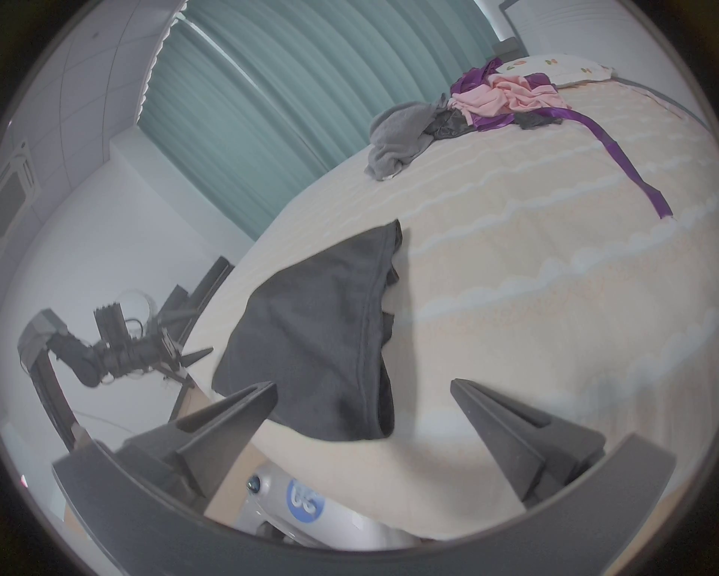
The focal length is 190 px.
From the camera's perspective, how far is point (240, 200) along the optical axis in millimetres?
2029

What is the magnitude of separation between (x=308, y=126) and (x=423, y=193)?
1.665m

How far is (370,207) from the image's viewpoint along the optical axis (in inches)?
12.74

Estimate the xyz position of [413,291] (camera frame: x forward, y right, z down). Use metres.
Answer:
(0.157, 0.045, 0.002)

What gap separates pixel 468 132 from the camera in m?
0.305

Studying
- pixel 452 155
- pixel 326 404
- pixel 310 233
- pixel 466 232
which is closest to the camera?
pixel 326 404

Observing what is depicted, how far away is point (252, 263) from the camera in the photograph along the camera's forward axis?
73.1 centimetres

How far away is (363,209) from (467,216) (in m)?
0.208

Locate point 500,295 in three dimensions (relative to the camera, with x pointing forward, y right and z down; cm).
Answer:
(10.8, 9.1, 0.4)

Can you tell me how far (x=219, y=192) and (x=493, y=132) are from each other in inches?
109.82

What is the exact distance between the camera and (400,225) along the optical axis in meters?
0.229

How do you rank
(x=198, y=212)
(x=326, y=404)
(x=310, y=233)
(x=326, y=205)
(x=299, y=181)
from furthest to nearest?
1. (x=198, y=212)
2. (x=299, y=181)
3. (x=326, y=205)
4. (x=310, y=233)
5. (x=326, y=404)

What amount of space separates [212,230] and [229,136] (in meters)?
1.210

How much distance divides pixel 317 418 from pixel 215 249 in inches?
109.61

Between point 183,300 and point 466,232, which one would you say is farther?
point 183,300

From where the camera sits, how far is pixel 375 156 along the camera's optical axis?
1.140 ft

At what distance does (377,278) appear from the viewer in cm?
15.4

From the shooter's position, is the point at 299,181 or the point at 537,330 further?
the point at 299,181

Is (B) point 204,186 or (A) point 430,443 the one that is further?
(B) point 204,186

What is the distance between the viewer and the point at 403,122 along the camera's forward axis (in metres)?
0.339

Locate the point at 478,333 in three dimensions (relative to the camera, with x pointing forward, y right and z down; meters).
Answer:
(0.104, 0.072, 0.027)

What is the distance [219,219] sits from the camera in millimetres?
2164

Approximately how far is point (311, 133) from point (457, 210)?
174.5 cm
